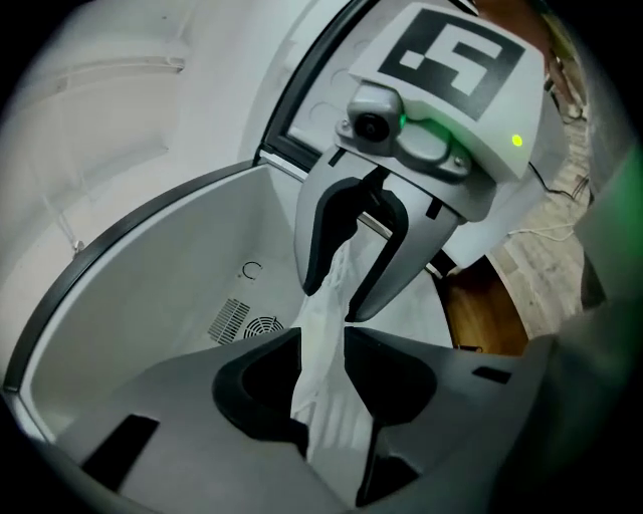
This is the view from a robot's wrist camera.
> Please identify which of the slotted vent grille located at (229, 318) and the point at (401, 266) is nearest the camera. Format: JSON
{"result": "point at (401, 266)"}
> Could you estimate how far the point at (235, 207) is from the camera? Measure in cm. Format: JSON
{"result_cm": 21.4}
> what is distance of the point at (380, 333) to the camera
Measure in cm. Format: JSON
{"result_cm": 6.1}
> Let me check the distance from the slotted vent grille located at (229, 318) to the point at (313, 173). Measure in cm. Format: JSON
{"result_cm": 28.9}
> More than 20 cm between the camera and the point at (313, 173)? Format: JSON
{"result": false}
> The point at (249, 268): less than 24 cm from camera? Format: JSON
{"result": false}
